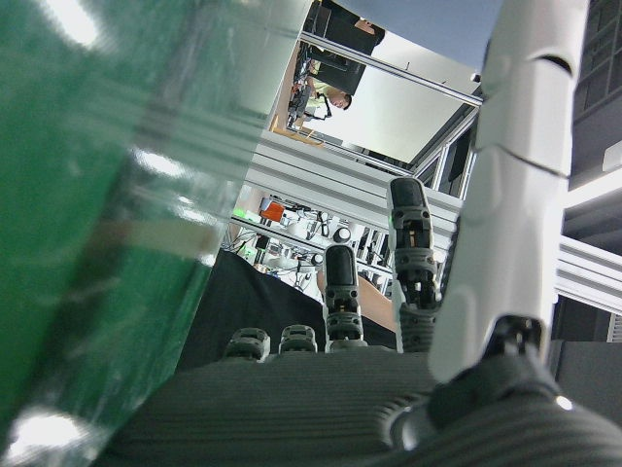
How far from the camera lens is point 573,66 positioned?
0.093 meters

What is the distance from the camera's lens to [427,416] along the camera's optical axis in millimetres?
90

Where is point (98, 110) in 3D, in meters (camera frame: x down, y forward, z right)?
(-0.024, 0.087, -0.041)

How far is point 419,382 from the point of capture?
0.129 m

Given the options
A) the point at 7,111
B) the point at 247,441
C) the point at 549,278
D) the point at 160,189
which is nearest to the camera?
the point at 7,111

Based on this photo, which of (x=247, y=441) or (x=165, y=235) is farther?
(x=165, y=235)

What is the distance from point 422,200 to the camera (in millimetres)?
225

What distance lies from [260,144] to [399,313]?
33.8 cm

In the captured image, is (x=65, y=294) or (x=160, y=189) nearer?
(x=65, y=294)

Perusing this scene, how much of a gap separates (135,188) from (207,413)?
0.063 meters

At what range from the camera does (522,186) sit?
3.09 inches

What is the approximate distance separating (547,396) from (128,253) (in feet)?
0.362

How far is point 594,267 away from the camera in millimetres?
524

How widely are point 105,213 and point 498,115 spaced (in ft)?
0.293

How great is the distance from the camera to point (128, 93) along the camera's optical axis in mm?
97

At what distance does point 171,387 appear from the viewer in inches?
5.21

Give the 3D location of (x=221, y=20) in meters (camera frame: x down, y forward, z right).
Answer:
(-0.070, 0.146, -0.030)

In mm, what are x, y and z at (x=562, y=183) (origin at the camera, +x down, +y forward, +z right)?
(-9, 79, 44)

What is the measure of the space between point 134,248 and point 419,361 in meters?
0.094

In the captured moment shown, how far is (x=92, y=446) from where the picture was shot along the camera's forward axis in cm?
15.3

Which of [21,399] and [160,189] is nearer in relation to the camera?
[21,399]

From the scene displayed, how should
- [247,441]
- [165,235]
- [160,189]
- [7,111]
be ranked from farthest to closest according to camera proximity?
[165,235] > [160,189] > [247,441] > [7,111]
